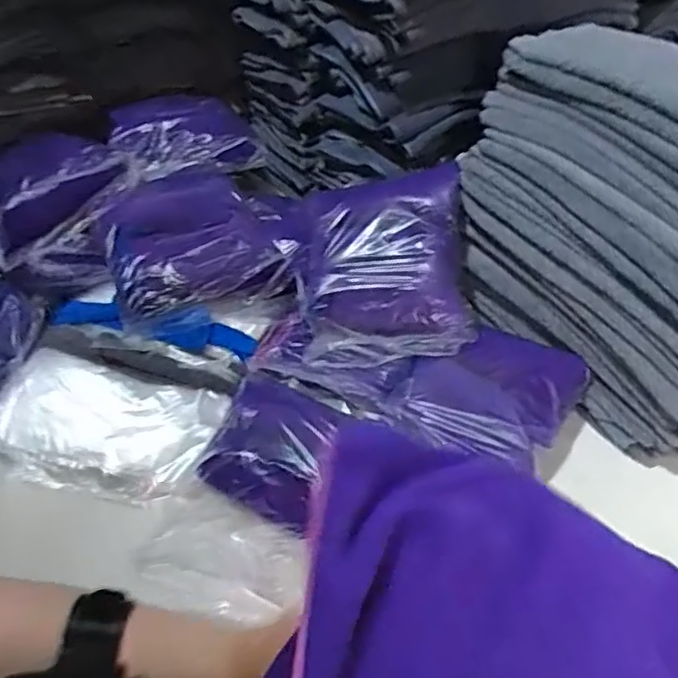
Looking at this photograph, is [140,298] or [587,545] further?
[140,298]

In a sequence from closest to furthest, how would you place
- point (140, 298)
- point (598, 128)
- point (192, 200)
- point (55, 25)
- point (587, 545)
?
point (587, 545) → point (598, 128) → point (140, 298) → point (192, 200) → point (55, 25)

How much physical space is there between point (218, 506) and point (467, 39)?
21.76 inches

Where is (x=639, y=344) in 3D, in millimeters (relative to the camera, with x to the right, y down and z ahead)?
(296, 5, 623)

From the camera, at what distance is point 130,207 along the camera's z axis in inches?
28.83

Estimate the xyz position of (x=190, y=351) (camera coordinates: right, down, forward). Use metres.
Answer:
(-0.165, 0.014, 0.701)

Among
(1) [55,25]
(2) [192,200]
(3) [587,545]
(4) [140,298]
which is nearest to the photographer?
(3) [587,545]

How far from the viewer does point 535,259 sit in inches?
26.53

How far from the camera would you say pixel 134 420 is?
0.658 metres

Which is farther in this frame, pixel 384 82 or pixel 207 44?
pixel 207 44

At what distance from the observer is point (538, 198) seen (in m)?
0.643

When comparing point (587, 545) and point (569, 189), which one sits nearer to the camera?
point (587, 545)

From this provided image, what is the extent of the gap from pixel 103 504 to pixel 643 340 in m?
0.564

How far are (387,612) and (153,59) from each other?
85.8 centimetres

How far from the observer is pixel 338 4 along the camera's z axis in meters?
0.710

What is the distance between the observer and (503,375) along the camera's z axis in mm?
659

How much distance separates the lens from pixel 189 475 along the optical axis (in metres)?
0.634

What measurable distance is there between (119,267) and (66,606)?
0.380m

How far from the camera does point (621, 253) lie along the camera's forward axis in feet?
1.924

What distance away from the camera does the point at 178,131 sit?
2.521 ft

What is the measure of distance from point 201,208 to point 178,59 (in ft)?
1.119

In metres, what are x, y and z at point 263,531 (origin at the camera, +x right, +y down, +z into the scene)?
(-0.073, 0.187, 0.613)

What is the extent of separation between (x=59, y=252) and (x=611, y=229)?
58.4cm
